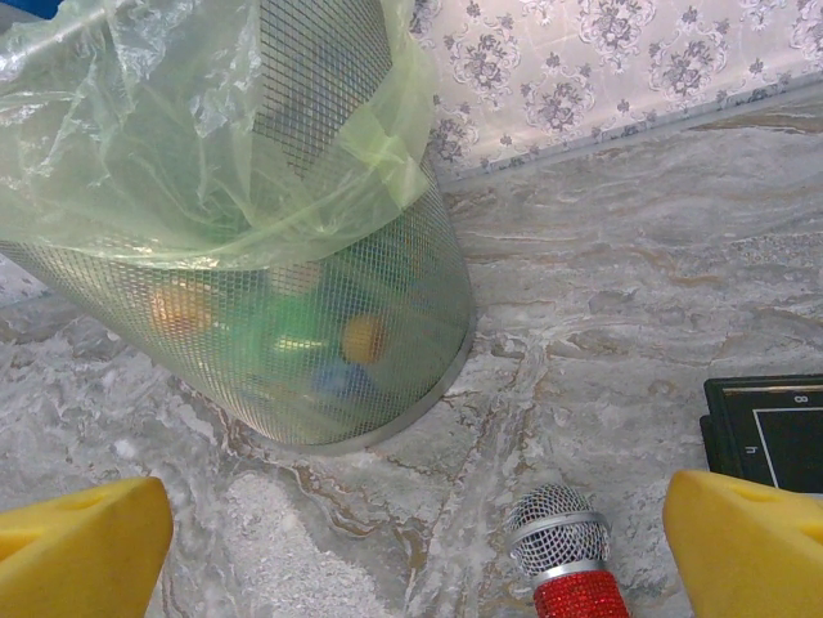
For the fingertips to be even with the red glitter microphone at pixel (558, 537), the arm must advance 93 millimetres.
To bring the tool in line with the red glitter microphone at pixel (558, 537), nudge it right.
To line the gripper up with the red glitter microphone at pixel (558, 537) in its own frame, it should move 66 millimetres to the right and 121 millimetres down.
